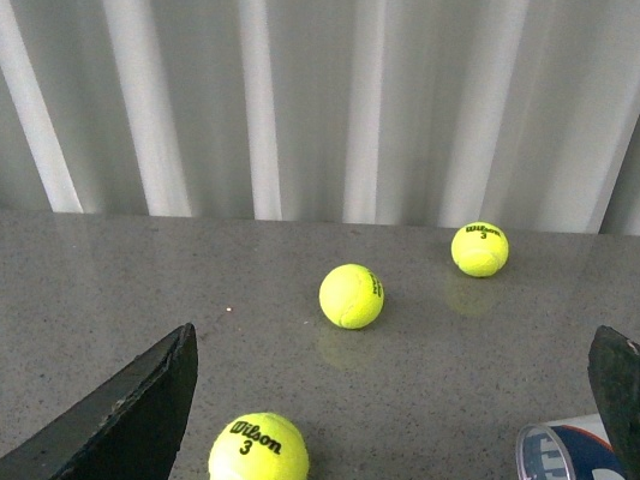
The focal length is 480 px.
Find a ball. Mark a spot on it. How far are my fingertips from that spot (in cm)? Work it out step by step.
Where the fingertips would meet: at (387, 345), depth ≈ 10.2 cm
Ball: at (258, 456), depth ≈ 30.6 cm
Ahead = object depth - fingertip depth = 30.6 - 10.2 = 20.4 cm
Right of the fingertips ≈ -6.4 cm
Down from the fingertips ≈ 11.4 cm
Distance = √(ahead² + right² + down²) = √(20.4² + (-6.4)² + 11.4²) = 24.2 cm
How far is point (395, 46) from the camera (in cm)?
57.2
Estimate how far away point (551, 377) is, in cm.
46.4
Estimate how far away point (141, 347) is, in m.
0.465
